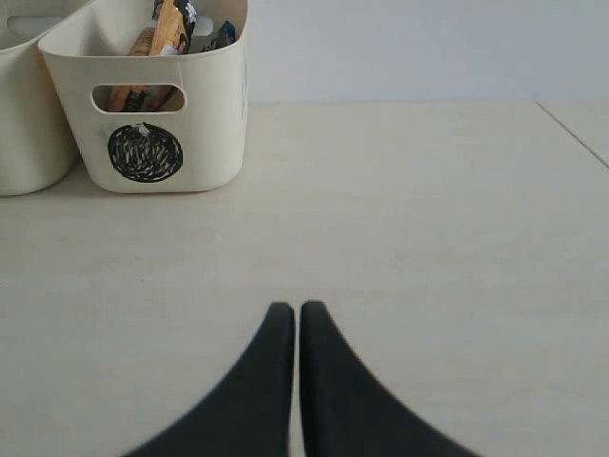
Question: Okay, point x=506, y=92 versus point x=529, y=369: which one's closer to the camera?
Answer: point x=529, y=369

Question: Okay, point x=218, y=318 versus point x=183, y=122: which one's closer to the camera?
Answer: point x=218, y=318

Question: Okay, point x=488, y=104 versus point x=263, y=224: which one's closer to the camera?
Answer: point x=263, y=224

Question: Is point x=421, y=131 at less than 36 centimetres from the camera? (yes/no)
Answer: No.

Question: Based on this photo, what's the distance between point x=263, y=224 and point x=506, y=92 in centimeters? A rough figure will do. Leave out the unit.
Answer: 43

